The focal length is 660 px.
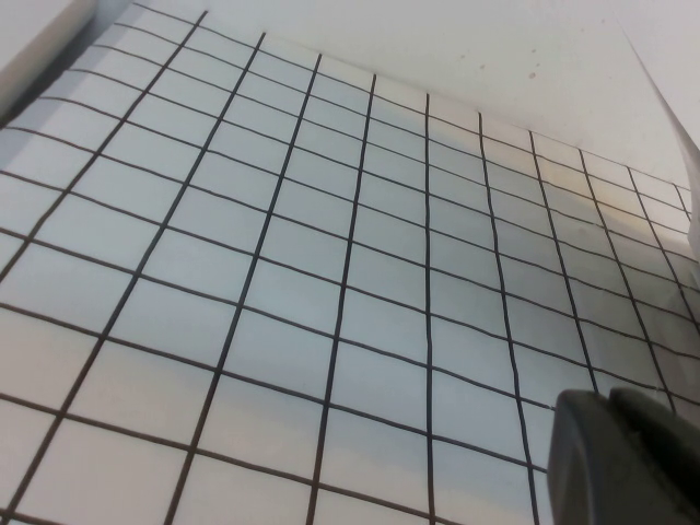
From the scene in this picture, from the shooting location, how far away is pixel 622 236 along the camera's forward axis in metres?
0.507

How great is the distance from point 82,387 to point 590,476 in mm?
230

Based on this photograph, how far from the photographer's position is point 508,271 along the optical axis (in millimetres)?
425

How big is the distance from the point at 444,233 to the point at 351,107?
14.5 centimetres

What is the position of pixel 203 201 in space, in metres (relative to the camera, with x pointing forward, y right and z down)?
(0.377, -0.081, -0.040)

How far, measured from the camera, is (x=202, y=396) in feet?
0.932

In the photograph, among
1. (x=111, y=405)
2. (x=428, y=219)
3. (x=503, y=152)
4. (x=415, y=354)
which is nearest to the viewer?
(x=111, y=405)

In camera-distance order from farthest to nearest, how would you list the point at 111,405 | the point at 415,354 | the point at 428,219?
the point at 428,219, the point at 415,354, the point at 111,405

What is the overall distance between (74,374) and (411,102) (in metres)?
0.379

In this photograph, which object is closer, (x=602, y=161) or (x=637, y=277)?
(x=637, y=277)

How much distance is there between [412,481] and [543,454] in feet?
0.247

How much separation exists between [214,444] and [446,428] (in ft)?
0.364

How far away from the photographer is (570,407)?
0.104 meters

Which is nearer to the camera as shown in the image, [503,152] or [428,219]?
[428,219]

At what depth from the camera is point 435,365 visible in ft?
1.123

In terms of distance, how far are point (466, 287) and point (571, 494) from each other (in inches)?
11.90

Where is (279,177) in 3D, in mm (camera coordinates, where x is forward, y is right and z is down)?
(419, -42, -60)

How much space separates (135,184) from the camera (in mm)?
370

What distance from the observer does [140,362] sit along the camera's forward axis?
0.938ft

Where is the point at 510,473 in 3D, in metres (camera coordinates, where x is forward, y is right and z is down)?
(0.308, 0.076, 0.093)

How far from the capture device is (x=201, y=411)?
0.913 ft

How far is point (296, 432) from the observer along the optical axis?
0.939ft

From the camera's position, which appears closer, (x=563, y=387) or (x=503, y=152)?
(x=563, y=387)
